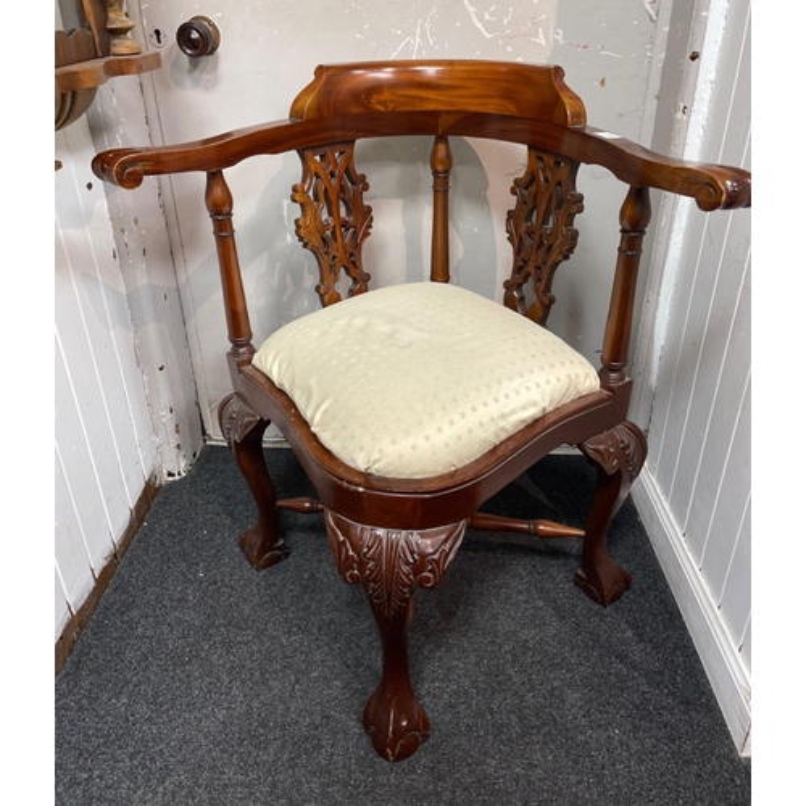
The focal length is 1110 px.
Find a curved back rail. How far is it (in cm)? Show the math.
Location: (442, 120)
Edge pixels: (99, 158), (747, 192)
Size in pixels = √((747 − 99)² + (192 − 158)²) = 649 px
True size ≈ 88.0 cm
Depth = focal length × true size ÷ size in pixels = 1110 × 88.0 ÷ 649 = 150.5 cm
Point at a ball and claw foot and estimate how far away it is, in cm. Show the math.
Location: (395, 724)
Edge pixels: (381, 684), (407, 758)
Size in pixels = √((407 − 381)² + (758 − 684)²) = 78 px
True size ≈ 10.0 cm
Depth = focal length × true size ÷ size in pixels = 1110 × 10.0 ÷ 78 = 142.3 cm
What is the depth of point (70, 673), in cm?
155.2
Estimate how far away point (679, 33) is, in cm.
159.0
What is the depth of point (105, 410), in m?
1.694
